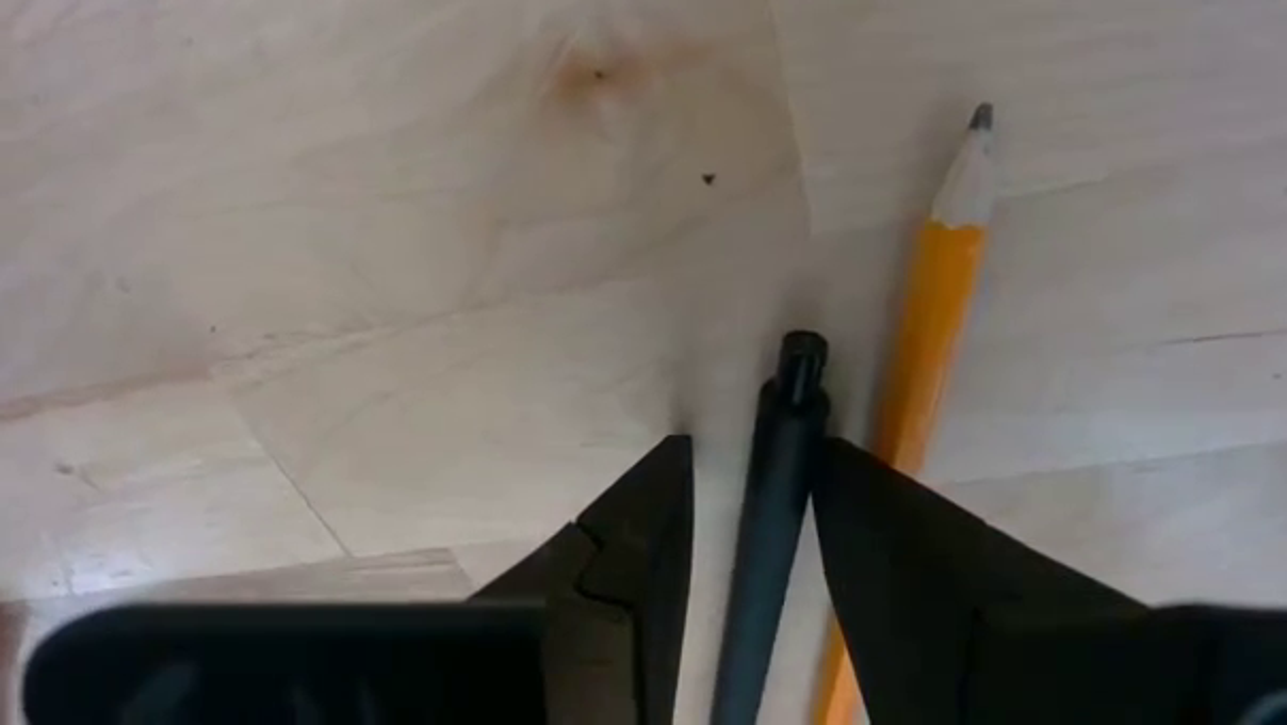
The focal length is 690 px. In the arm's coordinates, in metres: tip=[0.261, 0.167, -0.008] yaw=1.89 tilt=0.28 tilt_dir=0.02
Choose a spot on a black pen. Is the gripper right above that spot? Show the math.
Black pen: pixel (766, 534)
Where the gripper would land: (751, 461)
Gap right in the picture ≈ 0.003 m
Gap up in the picture ≈ -0.007 m
Picture right, in the arm's axes = (cos(yaw), sin(yaw)) = (cos(1.89), sin(1.89)) = (-0.314, 0.949)
Picture up, in the arm's axes = (-sin(yaw), cos(yaw)) = (-0.949, -0.314)
Move = gap right · picture right + gap up · picture up = 0.003 · (-0.314, 0.949) + (-0.007) · (-0.949, -0.314) = (0.006, 0.005) m
Goal = tip + move = (0.261, 0.167) + (0.006, 0.005) = (0.267, 0.172) m
Length of the move = √(0.006² + 0.005²) = 0.008 m
Lined up (within 0.02 m)? 0.008 < 0.02, so yes
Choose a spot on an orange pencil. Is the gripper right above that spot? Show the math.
Orange pencil: pixel (921, 342)
Where the gripper would land: (751, 461)
Gap right in the picture ≈ 0.020 m
Gap up in the picture ≈ 0.027 m
Picture right, in the arm's axes = (cos(yaw), sin(yaw)) = (cos(1.89), sin(1.89)) = (-0.314, 0.949)
Picture up, in the arm's axes = (-sin(yaw), cos(yaw)) = (-0.949, -0.314)
Move = gap right · picture right + gap up · picture up = 0.020 · (-0.314, 0.949) + 0.027 · (-0.949, -0.314) = (-0.032, 0.011) m
Goal = tip + move = (0.261, 0.167) + (-0.032, 0.011) = (0.229, 0.178) m
Length of the move = √((-0.032)² + 0.011²) = 0.034 m
Lined up (within 0.02 m)? 0.034 ≥ 0.02, so no
